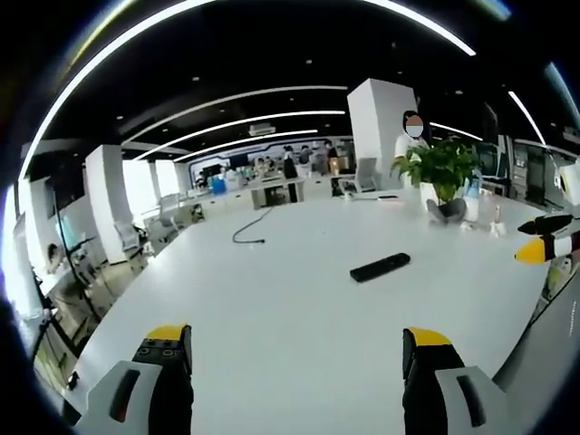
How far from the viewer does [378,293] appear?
1.054ft

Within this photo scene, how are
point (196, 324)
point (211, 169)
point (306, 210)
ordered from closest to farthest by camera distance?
point (196, 324) < point (306, 210) < point (211, 169)

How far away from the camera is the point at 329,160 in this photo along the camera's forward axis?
3.294 metres

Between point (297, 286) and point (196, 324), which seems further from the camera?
point (297, 286)

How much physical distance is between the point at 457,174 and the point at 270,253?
28.88 inches

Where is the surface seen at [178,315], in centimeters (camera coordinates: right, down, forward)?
(-25.3, 17.1, 31.5)

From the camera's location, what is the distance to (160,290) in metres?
0.410

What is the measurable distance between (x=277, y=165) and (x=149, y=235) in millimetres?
3509

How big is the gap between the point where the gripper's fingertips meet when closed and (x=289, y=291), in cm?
25.6

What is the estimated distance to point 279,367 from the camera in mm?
209

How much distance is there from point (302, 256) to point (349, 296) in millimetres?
205

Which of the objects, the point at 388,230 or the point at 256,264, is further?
the point at 388,230

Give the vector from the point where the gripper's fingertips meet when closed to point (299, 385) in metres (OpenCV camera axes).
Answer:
(0.002, 0.134, 0.055)

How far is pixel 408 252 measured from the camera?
16.99 inches

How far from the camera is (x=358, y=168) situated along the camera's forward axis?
259.7cm

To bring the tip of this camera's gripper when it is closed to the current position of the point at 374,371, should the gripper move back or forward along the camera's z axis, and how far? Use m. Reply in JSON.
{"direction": "forward", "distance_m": 0.055}

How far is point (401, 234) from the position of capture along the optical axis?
53.7 centimetres

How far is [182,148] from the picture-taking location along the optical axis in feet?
15.858

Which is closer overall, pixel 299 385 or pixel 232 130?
pixel 299 385

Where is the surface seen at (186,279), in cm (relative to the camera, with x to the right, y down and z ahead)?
(-31.9, 12.8, 45.8)

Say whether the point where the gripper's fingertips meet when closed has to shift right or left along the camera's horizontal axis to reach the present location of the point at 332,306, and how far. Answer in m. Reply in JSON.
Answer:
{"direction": "right", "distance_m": 0.058}

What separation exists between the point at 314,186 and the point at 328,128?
137.87 inches

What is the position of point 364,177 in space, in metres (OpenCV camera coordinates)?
(0.993, -0.875, 2.746)

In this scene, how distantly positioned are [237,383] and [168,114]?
4475 mm

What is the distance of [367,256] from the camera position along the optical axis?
45.4 cm

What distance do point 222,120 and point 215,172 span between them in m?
1.525

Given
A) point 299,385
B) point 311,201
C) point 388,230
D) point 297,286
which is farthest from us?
point 311,201
